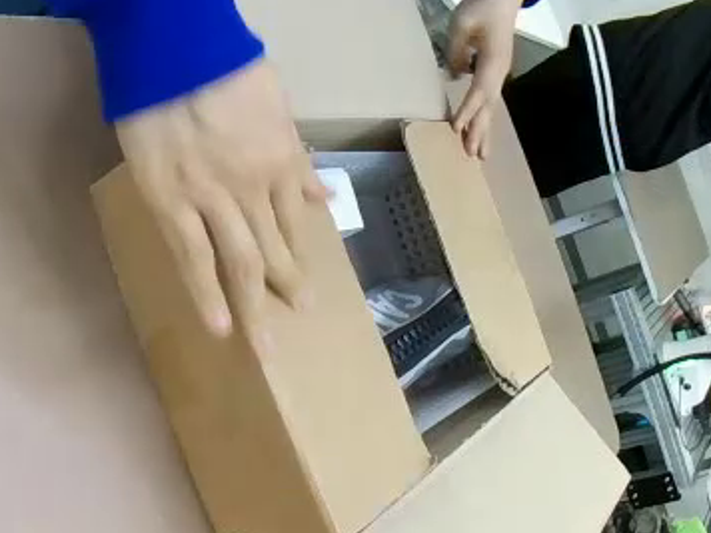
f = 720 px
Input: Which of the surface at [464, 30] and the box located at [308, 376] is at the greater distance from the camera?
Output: the surface at [464, 30]
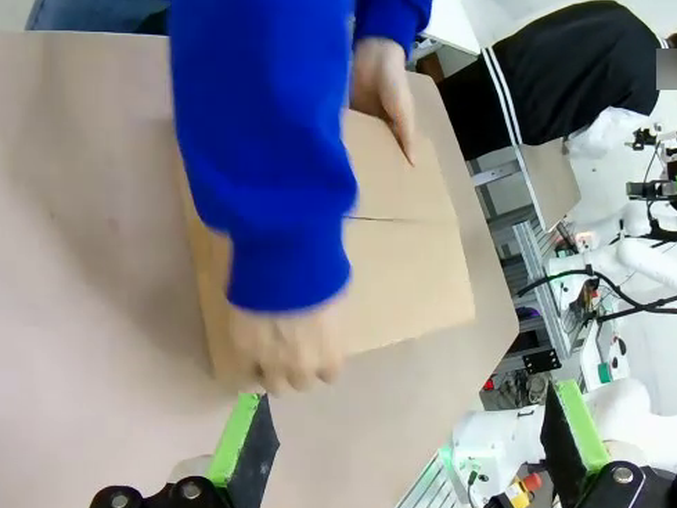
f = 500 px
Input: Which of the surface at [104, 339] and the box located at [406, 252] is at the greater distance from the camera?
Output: the box located at [406, 252]
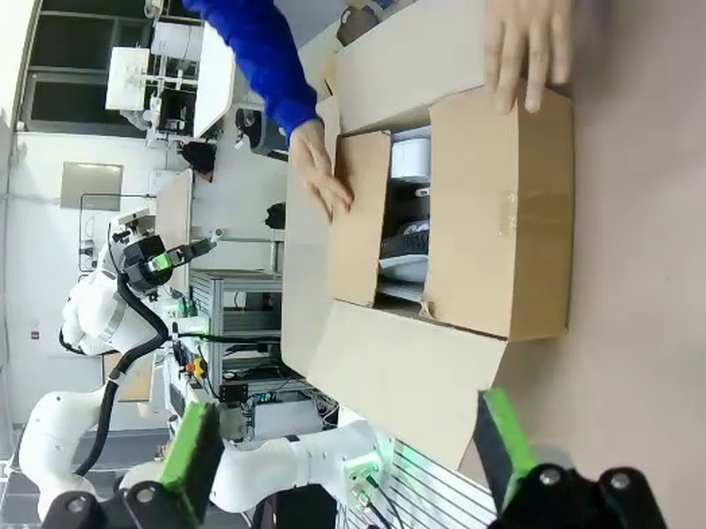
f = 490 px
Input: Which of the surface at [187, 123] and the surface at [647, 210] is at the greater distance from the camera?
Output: the surface at [187, 123]
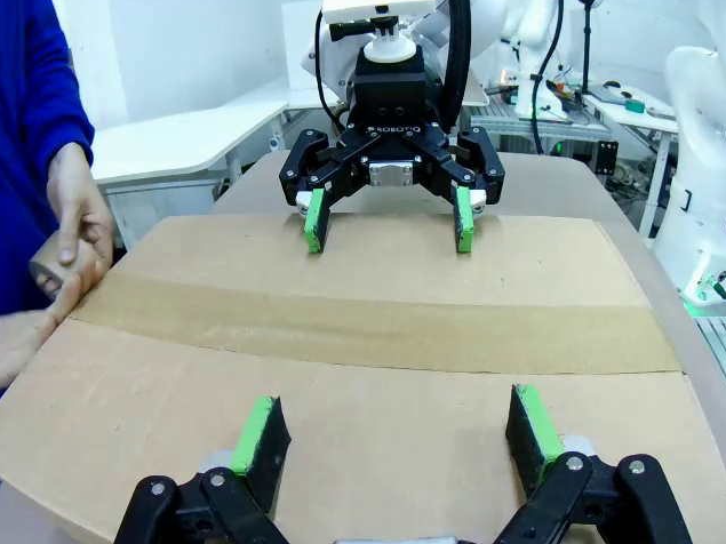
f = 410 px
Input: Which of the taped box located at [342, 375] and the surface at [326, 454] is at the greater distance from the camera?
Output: the taped box located at [342, 375]
